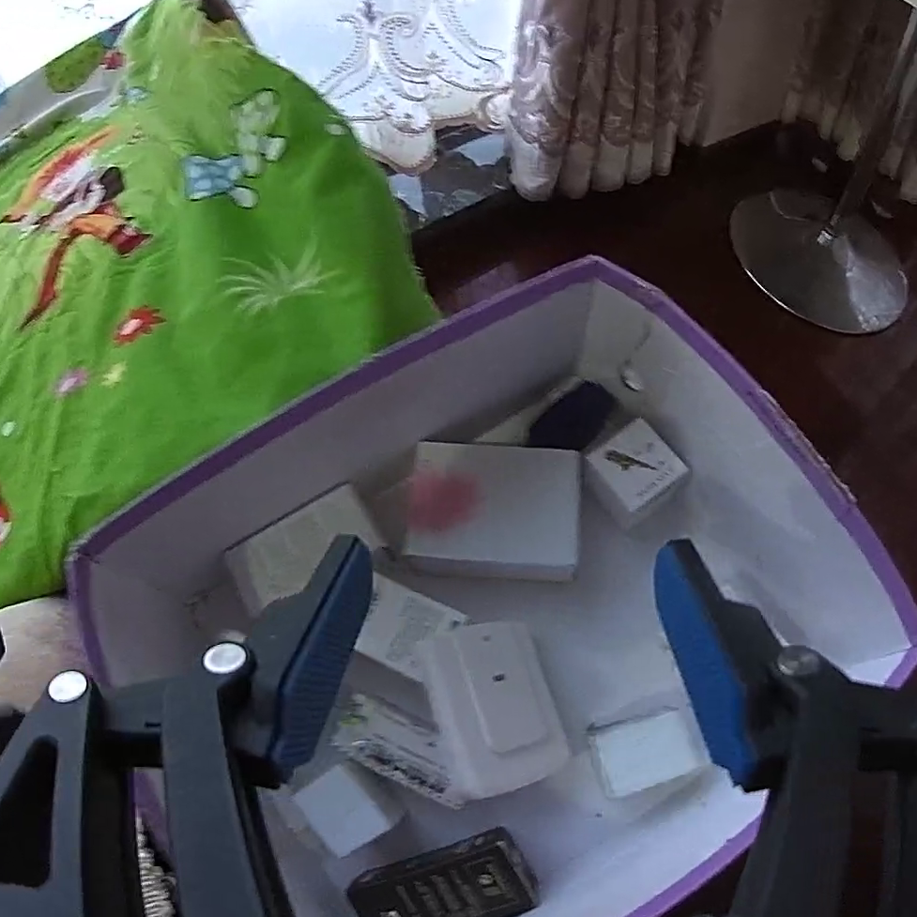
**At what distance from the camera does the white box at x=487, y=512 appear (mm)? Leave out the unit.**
295

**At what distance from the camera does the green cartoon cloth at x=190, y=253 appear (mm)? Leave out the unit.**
293

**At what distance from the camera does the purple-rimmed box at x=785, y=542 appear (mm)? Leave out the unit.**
253

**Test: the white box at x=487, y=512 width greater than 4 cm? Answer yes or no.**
Yes

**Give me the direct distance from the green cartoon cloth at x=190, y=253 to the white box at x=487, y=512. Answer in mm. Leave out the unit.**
227

